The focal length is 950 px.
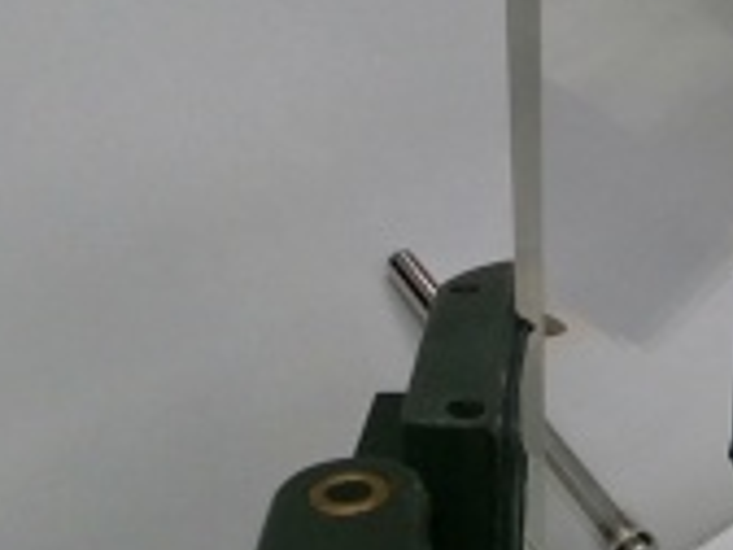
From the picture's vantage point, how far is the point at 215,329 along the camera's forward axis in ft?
0.547

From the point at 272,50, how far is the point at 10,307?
75mm

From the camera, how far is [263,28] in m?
0.210

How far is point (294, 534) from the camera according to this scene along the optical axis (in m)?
0.068

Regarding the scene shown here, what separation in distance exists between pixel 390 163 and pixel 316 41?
0.123 feet

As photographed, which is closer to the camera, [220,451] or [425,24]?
[220,451]

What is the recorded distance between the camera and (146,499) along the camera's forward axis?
150mm

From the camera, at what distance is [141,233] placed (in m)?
0.179

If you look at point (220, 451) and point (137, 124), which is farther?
point (137, 124)

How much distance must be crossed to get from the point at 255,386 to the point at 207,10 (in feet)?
0.305

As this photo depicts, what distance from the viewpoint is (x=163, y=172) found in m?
0.187

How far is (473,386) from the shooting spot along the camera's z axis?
81mm

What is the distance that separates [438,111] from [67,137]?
71 mm

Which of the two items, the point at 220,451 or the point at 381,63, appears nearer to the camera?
the point at 220,451

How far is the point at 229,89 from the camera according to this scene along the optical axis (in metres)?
0.199

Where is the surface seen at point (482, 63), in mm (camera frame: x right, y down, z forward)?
(25, -46, 204)

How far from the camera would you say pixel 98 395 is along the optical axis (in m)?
0.161

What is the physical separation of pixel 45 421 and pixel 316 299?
4.7cm

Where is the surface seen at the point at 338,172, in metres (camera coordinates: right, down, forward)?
(-0.005, -0.020, 0.187)

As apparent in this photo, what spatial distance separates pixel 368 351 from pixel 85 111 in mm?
77

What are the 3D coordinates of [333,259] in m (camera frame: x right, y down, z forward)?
(-0.005, -0.003, 0.175)
